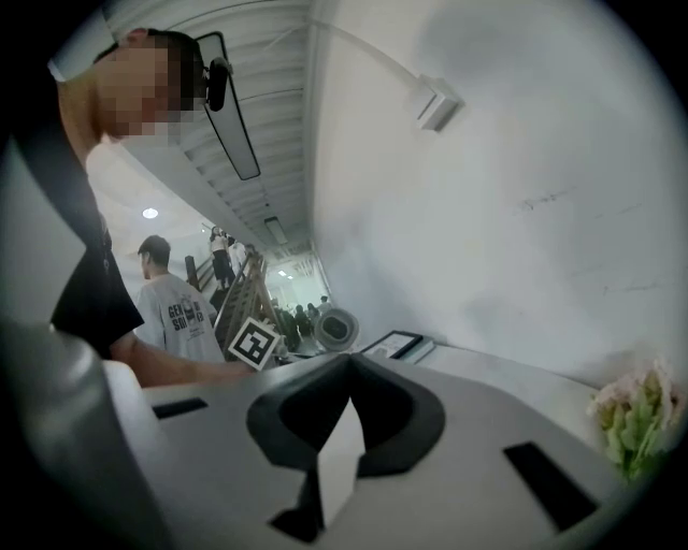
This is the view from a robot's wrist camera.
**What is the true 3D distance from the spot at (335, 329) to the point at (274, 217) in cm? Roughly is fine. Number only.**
249

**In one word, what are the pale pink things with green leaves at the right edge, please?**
Flowers

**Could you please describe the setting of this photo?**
It is an indoor space with white walls, a staircase and several people in the background.

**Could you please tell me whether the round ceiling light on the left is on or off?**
The round ceiling light is on.

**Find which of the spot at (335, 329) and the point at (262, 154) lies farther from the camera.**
point at (262, 154)

